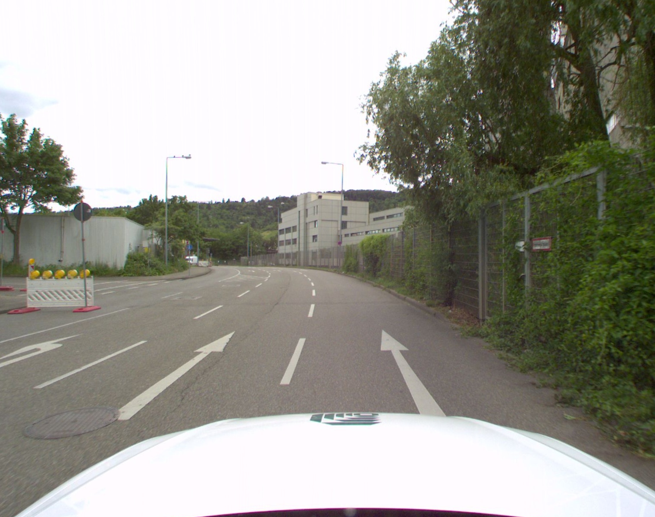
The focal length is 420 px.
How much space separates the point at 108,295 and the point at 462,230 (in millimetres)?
15938

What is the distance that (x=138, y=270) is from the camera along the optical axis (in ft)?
112

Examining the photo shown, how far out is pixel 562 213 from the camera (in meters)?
5.82

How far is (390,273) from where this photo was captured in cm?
2149

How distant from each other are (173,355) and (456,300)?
746cm

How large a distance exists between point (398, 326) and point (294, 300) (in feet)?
22.0

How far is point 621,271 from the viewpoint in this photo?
393 centimetres

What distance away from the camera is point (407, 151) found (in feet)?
32.9

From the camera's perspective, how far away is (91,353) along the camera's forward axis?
6.98 m

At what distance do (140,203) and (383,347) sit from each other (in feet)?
231

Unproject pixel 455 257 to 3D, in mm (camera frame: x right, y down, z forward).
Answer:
(3484, -27, 11192)

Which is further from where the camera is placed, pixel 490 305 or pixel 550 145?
pixel 550 145

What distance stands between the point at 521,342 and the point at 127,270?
3343 cm

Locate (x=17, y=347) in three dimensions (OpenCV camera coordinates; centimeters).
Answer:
(-556, 158, 774)

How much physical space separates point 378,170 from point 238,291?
36.2ft

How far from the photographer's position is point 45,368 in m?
6.10

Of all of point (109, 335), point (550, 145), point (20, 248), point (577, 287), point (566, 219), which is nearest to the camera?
point (577, 287)

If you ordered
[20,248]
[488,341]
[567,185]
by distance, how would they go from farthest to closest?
[20,248] → [488,341] → [567,185]

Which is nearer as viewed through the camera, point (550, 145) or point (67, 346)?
point (67, 346)

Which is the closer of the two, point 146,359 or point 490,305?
point 146,359

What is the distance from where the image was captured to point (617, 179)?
4.66 meters

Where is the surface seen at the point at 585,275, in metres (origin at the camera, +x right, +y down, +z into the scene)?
(2.68, 0.18, 4.24)

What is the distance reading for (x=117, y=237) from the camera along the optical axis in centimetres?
3441
